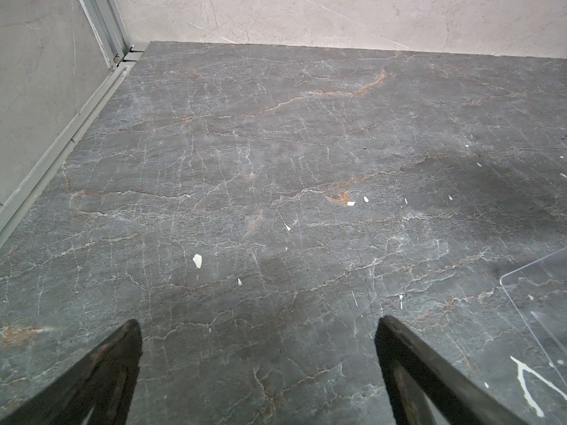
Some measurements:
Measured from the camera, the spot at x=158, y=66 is 30.0 cm away.
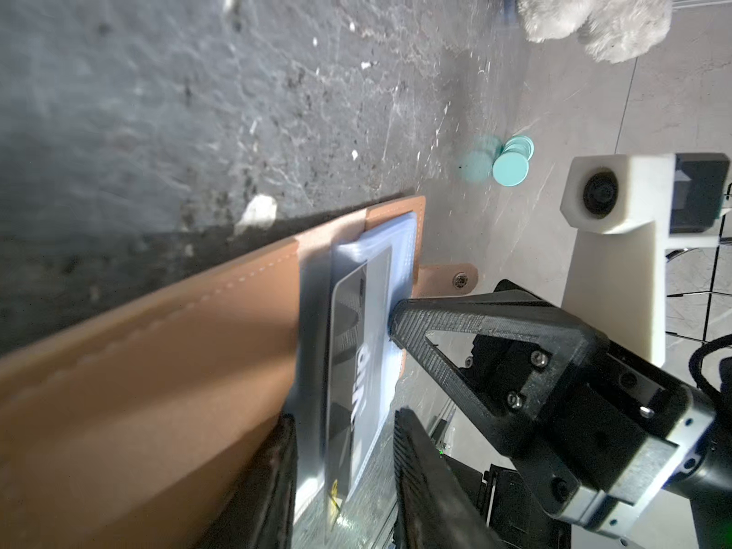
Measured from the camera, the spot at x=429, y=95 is 15.3 cm away.
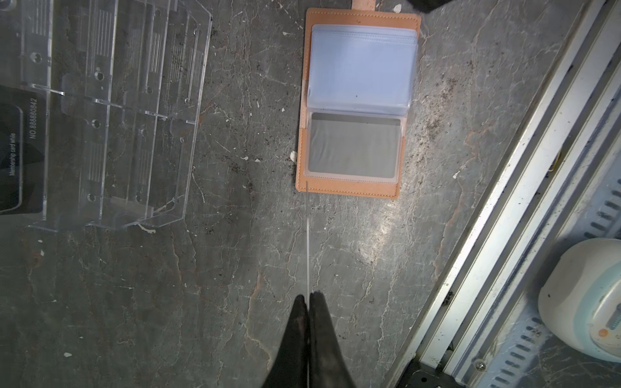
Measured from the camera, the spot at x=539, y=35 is 19.8 cm away.
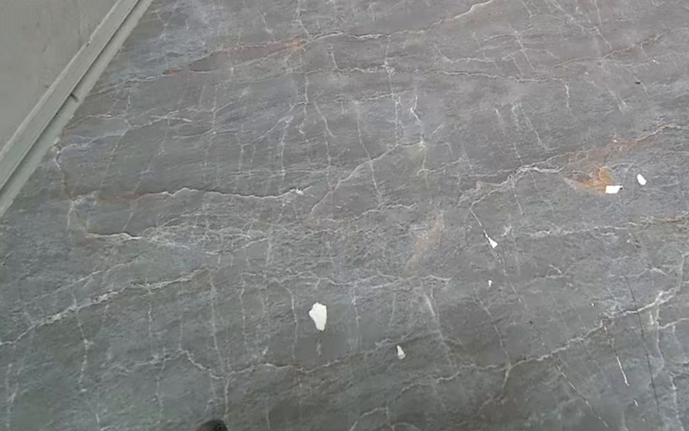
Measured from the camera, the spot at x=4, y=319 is 21.8 cm away.
